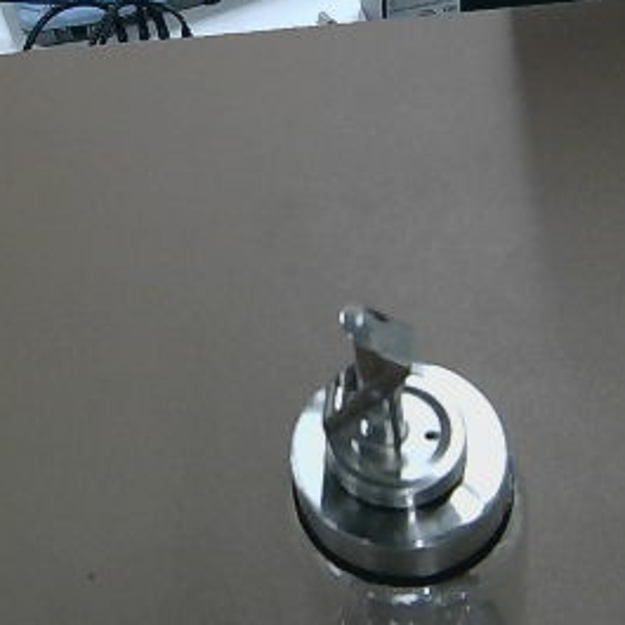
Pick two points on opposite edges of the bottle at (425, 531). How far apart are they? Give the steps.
Real size ≈ 5.1 cm
Edge pixels: (305, 531), (522, 531)
Size in the image = 522 - 305 = 217 px
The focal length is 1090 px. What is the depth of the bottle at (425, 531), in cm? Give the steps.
Depth = focal length × real size / size in the image = 1090 × 5.1 / 217 = 25.6 cm
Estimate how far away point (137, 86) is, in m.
0.64
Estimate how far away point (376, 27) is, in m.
0.63
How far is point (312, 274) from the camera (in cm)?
51.0
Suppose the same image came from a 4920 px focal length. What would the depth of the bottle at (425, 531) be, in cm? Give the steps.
Depth = focal length × real size / size in the image = 4920 × 5.1 / 217 = 115.6 cm
